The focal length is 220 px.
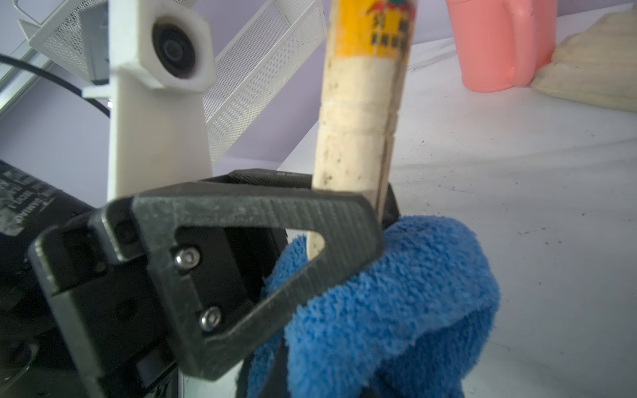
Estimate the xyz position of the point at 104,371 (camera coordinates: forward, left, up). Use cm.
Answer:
(6.7, 6.4, -5.0)

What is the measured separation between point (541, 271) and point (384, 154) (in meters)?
0.206

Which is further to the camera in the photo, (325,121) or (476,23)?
(476,23)

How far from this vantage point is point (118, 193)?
0.089 metres

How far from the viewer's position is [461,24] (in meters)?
0.253

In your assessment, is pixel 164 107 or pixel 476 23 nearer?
pixel 164 107

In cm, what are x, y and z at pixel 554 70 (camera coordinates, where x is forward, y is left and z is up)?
(23.2, -25.1, 12.1)

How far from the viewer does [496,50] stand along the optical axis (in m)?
0.248

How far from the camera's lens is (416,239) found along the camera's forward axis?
0.065 metres

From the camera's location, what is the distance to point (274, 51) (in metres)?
0.353

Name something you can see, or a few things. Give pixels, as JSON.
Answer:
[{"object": "blue plush rag", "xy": [396, 293]}]

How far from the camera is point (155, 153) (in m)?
0.098

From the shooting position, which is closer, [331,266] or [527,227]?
[331,266]

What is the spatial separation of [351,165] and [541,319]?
0.205 metres

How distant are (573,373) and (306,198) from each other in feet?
0.694

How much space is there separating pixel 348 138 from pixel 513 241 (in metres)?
0.219

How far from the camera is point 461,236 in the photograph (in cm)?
6.8

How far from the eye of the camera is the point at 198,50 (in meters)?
0.100
